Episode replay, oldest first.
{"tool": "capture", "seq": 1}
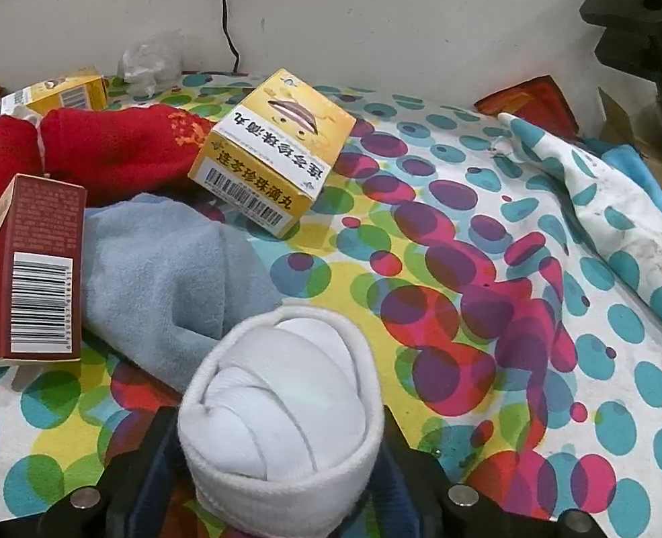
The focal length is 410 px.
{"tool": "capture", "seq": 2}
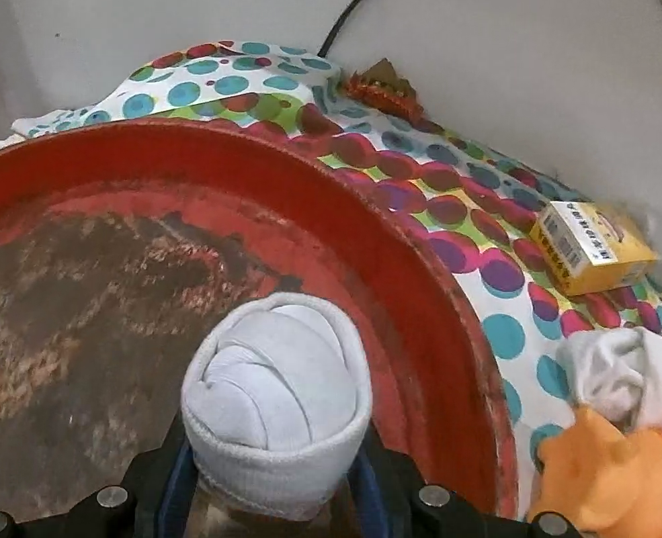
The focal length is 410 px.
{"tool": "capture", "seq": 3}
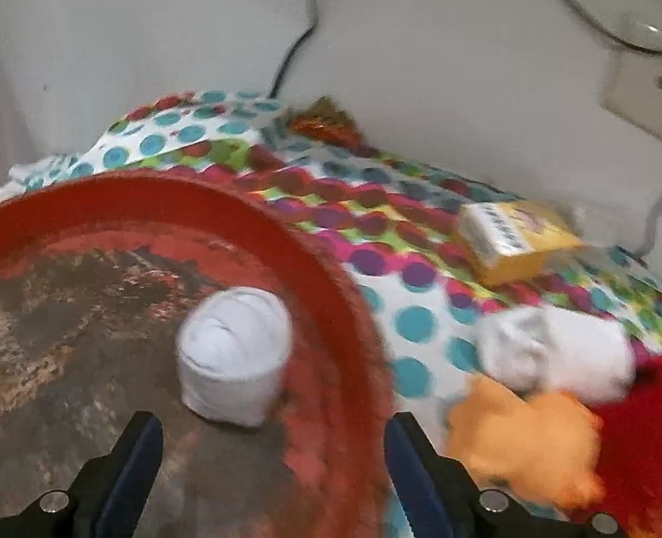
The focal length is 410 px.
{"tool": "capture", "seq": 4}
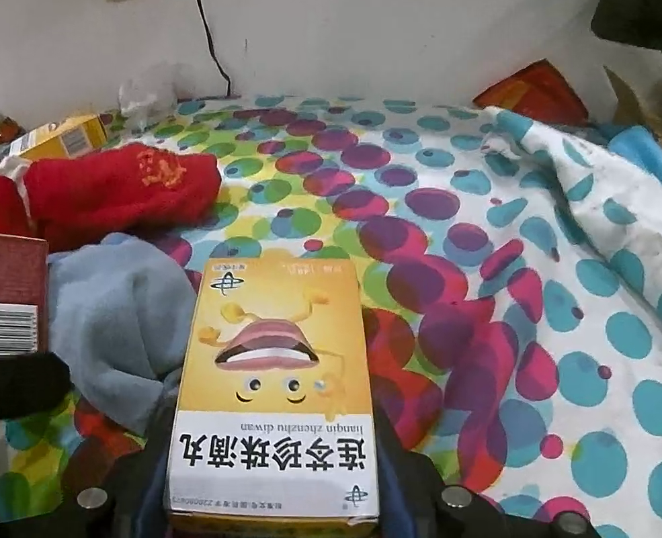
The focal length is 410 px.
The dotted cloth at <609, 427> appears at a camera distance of 11.6 centimetres.
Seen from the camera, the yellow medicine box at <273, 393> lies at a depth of 10.0 centimetres.
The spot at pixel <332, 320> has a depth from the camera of 11.8 centimetres.
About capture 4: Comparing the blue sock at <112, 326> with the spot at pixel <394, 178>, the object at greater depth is the spot at pixel <394, 178>.
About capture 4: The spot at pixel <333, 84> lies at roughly 31.2 centimetres from the camera.
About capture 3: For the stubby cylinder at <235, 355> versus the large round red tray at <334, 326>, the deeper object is the large round red tray.
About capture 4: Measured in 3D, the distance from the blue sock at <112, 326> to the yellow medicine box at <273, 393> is 5.4 centimetres.
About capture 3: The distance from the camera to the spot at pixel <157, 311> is 21.8 centimetres.
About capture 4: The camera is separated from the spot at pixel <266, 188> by 22.5 centimetres.
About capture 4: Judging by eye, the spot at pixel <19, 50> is 30.5 centimetres from the camera.
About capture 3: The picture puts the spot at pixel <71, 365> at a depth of 18.6 centimetres.
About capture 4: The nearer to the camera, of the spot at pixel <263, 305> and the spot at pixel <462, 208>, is the spot at pixel <263, 305>.
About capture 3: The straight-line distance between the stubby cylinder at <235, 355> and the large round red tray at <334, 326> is 6.0 centimetres.
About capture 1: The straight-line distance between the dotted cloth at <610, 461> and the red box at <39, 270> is 21.1 centimetres.
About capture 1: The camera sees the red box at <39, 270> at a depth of 10.5 centimetres.
